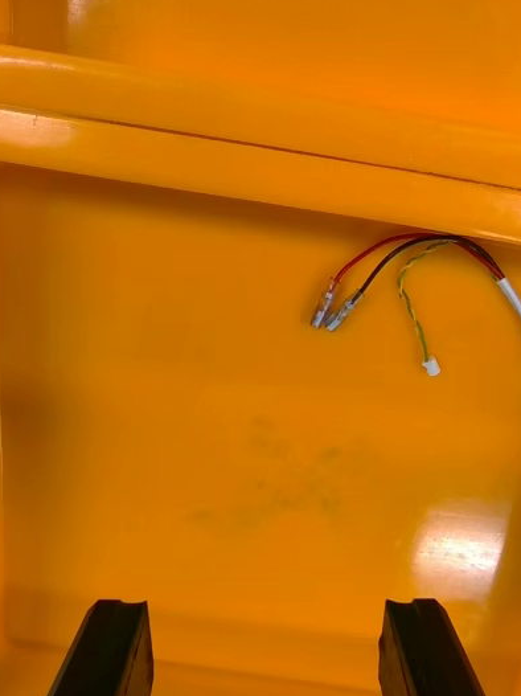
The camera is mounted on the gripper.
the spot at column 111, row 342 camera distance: 239 millimetres
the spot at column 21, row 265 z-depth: 229 millimetres
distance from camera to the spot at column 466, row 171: 151 millimetres
